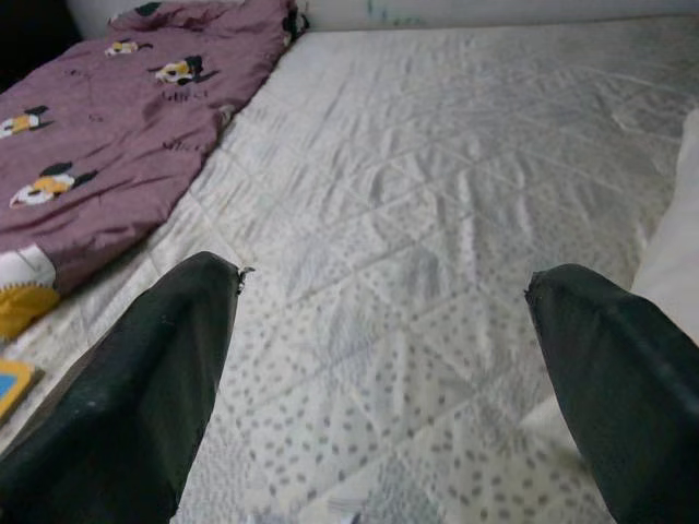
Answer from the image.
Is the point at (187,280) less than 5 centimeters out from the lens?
no
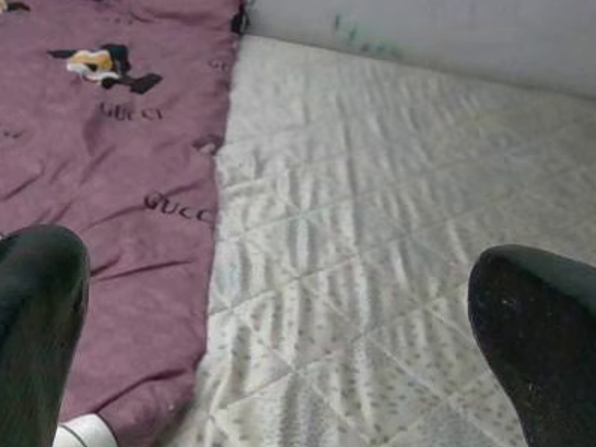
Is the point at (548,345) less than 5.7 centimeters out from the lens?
no
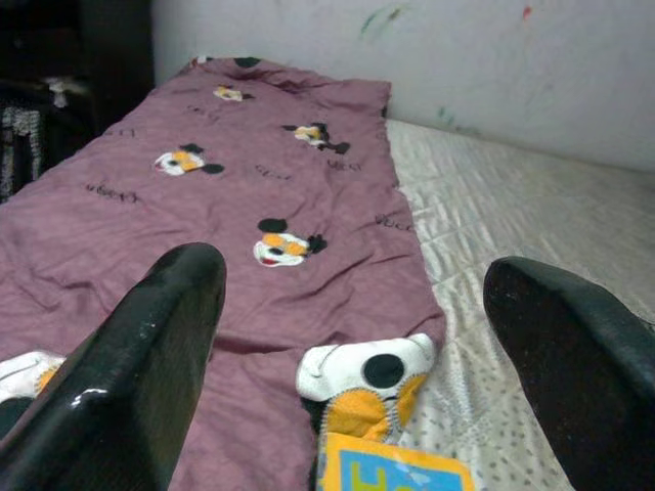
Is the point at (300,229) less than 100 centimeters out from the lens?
yes
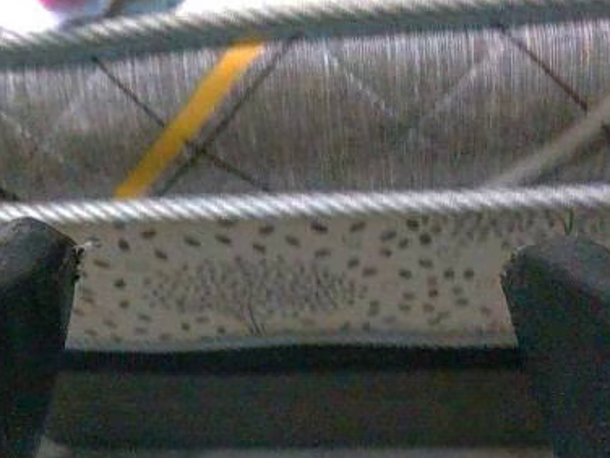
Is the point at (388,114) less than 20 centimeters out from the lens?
no
